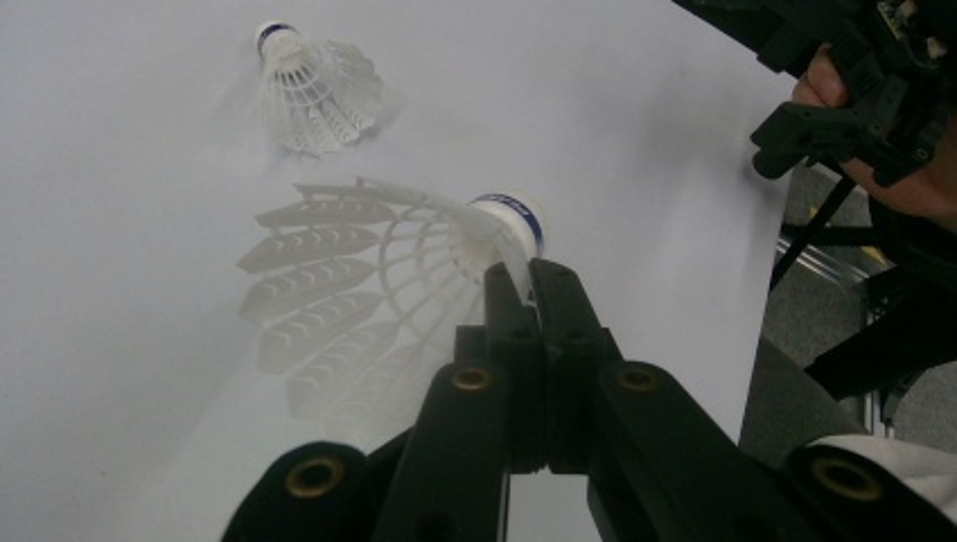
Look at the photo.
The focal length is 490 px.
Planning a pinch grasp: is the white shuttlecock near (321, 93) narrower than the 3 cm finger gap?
no
